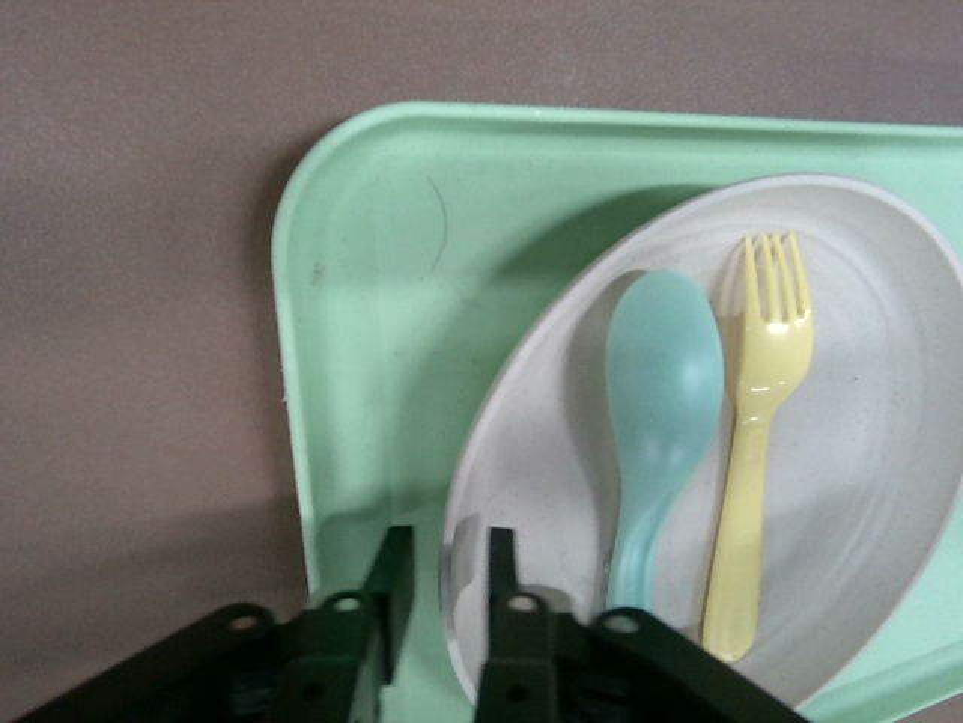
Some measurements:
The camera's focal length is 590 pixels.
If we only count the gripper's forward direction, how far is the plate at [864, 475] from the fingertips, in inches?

1.7 in.

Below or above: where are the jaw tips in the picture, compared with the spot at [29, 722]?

Above.

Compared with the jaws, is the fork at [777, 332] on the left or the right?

Right.

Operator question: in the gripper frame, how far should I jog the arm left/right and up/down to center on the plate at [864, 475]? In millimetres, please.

Right: 144 mm, up: 21 mm.

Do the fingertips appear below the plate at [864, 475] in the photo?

Yes.

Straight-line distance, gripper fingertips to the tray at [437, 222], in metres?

0.100 m.

